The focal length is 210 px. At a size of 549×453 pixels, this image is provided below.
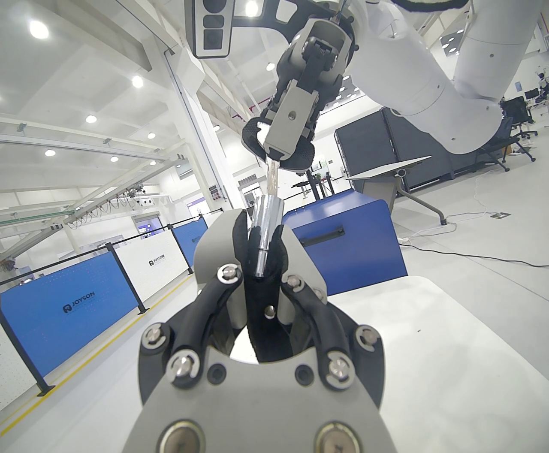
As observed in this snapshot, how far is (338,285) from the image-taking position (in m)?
0.65

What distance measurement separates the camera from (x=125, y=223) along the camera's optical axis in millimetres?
5343

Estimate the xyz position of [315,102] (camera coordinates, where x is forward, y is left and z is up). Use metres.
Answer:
(0.146, -0.038, 0.092)

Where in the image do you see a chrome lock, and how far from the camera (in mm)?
(264, 245), 116 mm

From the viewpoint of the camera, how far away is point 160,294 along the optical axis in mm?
3712

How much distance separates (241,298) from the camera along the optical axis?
93mm

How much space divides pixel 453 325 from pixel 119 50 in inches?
194.74

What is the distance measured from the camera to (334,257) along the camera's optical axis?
0.64 m

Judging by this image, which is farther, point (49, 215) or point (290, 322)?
point (49, 215)

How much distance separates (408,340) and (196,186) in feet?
21.32

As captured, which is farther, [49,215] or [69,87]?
[49,215]

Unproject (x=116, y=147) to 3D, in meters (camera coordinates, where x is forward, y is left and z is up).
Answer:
(4.634, 3.413, 1.931)

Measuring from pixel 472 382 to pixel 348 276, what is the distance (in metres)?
0.40

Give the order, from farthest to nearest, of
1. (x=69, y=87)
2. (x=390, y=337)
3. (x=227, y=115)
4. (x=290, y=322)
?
(x=227, y=115) → (x=69, y=87) → (x=390, y=337) → (x=290, y=322)

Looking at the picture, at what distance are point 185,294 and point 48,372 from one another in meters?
1.78

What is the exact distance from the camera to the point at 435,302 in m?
0.42

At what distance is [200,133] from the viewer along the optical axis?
481.4 centimetres

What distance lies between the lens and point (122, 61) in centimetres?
325.0
